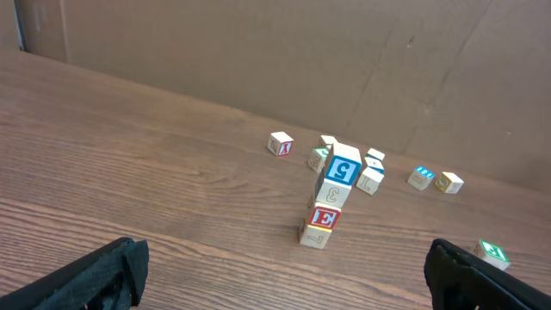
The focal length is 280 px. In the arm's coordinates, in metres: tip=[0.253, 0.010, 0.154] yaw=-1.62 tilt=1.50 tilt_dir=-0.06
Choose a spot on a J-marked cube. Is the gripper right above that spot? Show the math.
J-marked cube: pixel (280, 142)
Where the gripper would land: below the picture
Error right in the picture ≈ 0.043 m
Error up in the picture ≈ 0.354 m
Picture right, in the arm's axes = (cos(yaw), sin(yaw)) = (cos(-1.62), sin(-1.62)) = (-0.049, -0.999)
Picture up, in the arm's axes = (-sin(yaw), cos(yaw)) = (0.999, -0.049)
Move = error right · picture right + error up · picture up = 0.043 · (-0.049, -0.999) + 0.354 · (0.999, -0.049) = (0.352, -0.060) m
Target = tip + move = (0.253, 0.010) + (0.352, -0.060) = (0.605, -0.050) m
Length of the move = √(0.352² + (-0.060)²) = 0.357 m
Lined up (within 0.02 m)? 0.357 ≥ 0.02, so no
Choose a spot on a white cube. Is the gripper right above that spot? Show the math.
White cube: pixel (370, 180)
Where the gripper would land: below the picture
Error right in the picture ≈ 0.194 m
Error up in the picture ≈ 0.306 m
Picture right, in the arm's axes = (cos(yaw), sin(yaw)) = (cos(-1.62), sin(-1.62)) = (-0.049, -0.999)
Picture up, in the arm's axes = (-sin(yaw), cos(yaw)) = (0.999, -0.049)
Move = error right · picture right + error up · picture up = 0.194 · (-0.049, -0.999) + 0.306 · (0.999, -0.049) = (0.296, -0.209) m
Target = tip + move = (0.253, 0.010) + (0.296, -0.209) = (0.549, -0.199) m
Length of the move = √(0.296² + (-0.209)²) = 0.362 m
Lined up (within 0.02 m)? 0.362 ≥ 0.02, so no
